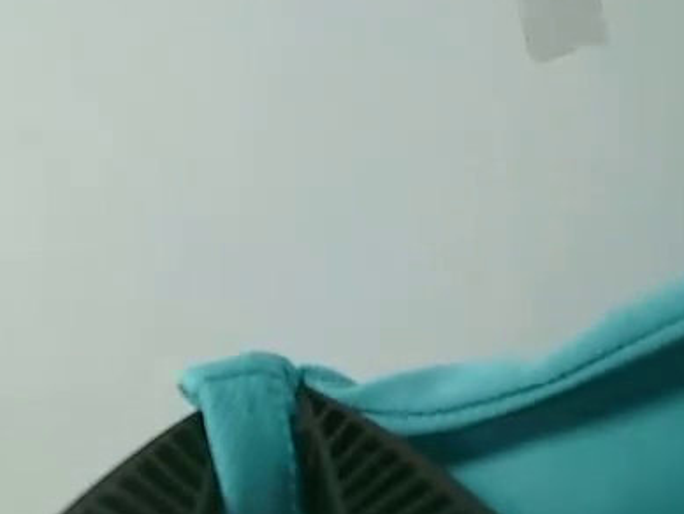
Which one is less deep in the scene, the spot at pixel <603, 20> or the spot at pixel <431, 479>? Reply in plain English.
Should be the spot at pixel <431, 479>.
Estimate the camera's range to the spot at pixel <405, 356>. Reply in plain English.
The depth is 63 cm.
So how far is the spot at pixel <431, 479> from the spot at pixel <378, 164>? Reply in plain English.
50 cm
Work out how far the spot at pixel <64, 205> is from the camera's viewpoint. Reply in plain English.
The depth is 56 cm.
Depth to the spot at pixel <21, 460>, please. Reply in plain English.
That's 60 cm.
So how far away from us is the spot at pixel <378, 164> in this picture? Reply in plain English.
Maybe 59 cm.
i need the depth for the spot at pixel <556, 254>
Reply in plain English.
Close to 63 cm.
